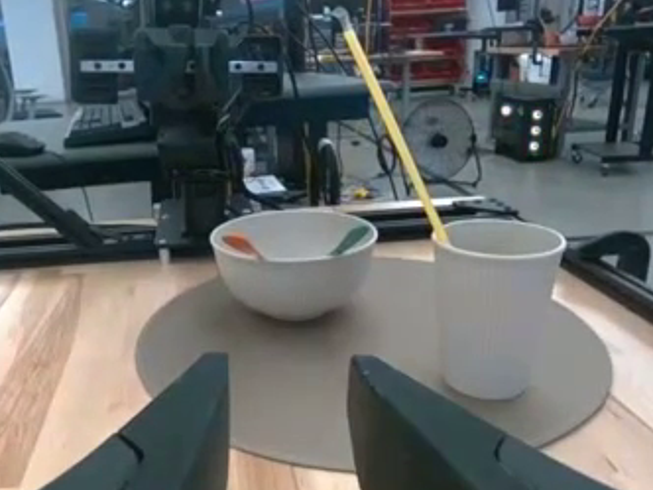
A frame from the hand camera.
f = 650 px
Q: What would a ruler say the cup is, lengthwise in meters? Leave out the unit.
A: 0.124
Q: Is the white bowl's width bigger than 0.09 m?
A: Yes
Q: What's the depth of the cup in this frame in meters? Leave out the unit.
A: 0.400
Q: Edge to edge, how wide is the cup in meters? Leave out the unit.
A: 0.067
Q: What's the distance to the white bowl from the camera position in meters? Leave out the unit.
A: 0.531
